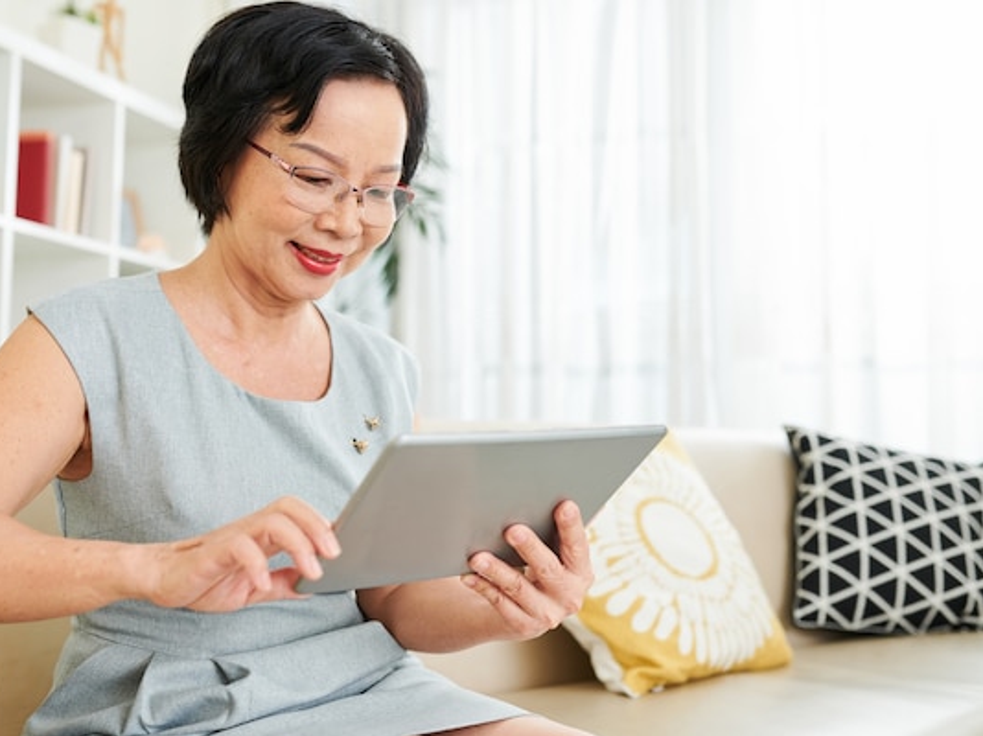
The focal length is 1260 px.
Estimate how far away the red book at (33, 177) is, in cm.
333.4
